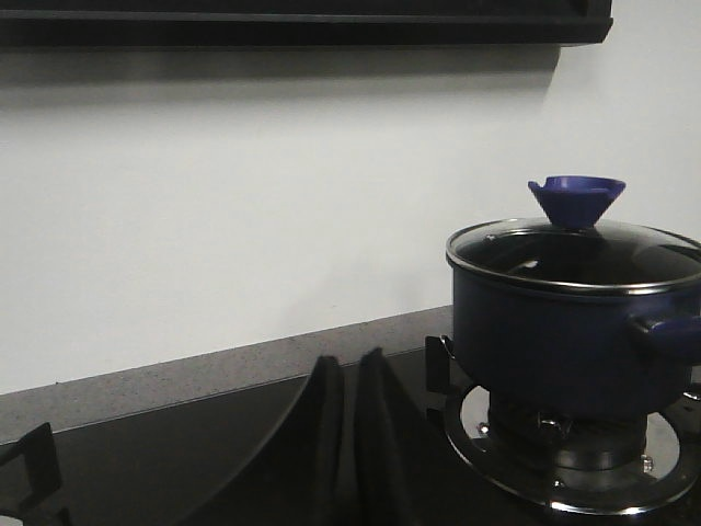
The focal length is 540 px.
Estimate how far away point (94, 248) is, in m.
0.529
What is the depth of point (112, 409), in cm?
48.3
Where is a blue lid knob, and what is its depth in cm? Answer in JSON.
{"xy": [573, 202], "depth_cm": 35.8}
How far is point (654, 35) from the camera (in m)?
0.694
